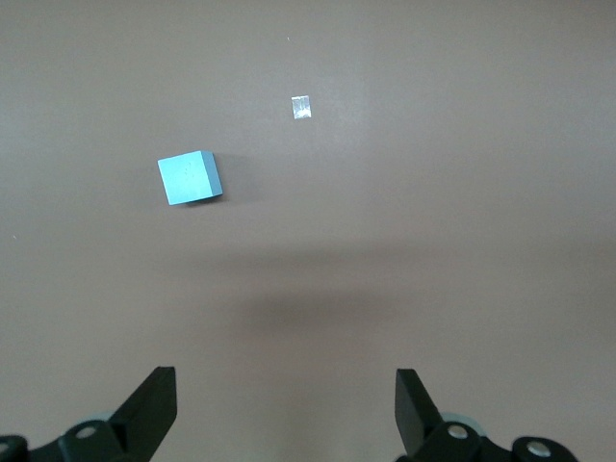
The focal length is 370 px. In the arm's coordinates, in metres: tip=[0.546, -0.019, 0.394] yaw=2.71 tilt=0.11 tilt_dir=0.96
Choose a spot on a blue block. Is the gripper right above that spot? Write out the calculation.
Blue block: pixel (189, 173)
Going straight down, the gripper lands at: (308, 226)
Offset right in the image: about -0.152 m
Offset up in the image: about 0.081 m
Image right, in the arm's axes = (cos(yaw), sin(yaw)) = (cos(2.71), sin(2.71)) = (-0.908, 0.418)
Image up, in the arm's axes = (-sin(yaw), cos(yaw)) = (-0.418, -0.908)
Move = offset right * image right + offset up * image up = -0.152 * (-0.908, 0.418) + 0.081 * (-0.418, -0.908) = (0.104, -0.137) m
Target = tip + move = (0.546, -0.019) + (0.104, -0.137) = (0.650, -0.156) m
Length of the move = sqrt(0.104^2 + (-0.137)^2) = 0.172 m
Lined up (within 0.02 m)? 0.172 >= 0.02, so no
